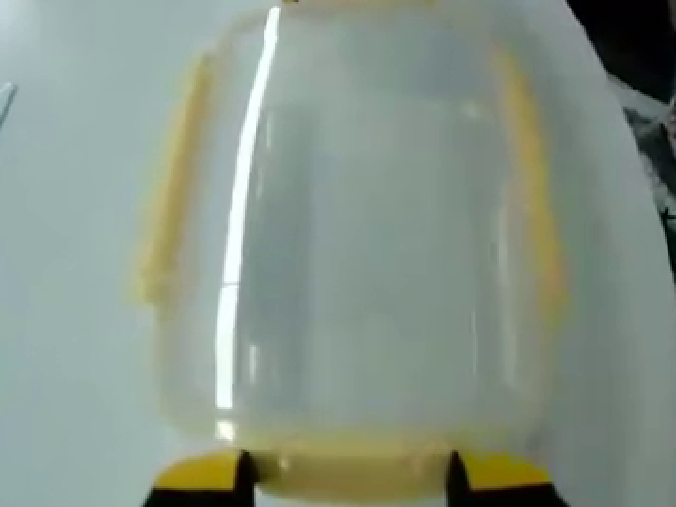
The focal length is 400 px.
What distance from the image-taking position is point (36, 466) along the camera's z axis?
0.571 ft

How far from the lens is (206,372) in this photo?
0.586 ft

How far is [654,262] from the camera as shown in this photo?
0.197 meters

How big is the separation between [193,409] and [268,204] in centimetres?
11.2

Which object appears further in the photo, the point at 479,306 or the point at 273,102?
the point at 273,102

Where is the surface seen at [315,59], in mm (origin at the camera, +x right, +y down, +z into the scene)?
(-15, -128, 240)

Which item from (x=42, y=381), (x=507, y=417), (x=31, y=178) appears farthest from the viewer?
(x=31, y=178)

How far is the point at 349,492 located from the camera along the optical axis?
0.348 ft

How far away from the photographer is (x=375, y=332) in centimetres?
18.2

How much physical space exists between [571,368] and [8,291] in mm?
370

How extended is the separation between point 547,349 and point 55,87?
0.439 metres

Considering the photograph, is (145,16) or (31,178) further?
(145,16)

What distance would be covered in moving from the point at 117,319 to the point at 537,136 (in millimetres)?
283

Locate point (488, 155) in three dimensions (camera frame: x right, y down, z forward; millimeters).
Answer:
(89, -59, 220)

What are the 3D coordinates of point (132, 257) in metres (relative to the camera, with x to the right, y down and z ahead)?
(-0.123, 0.001, 0.216)

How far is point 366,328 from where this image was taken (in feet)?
0.600

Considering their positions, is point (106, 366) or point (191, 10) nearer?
point (106, 366)

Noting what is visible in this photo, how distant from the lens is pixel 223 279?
19.5 cm

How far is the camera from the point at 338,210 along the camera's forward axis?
20.5 centimetres

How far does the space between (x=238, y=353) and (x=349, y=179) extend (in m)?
0.106

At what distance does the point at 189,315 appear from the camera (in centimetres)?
18.9

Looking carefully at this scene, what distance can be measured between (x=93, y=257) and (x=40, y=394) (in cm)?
9.8

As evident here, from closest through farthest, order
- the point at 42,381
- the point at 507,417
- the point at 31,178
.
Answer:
the point at 507,417 < the point at 42,381 < the point at 31,178
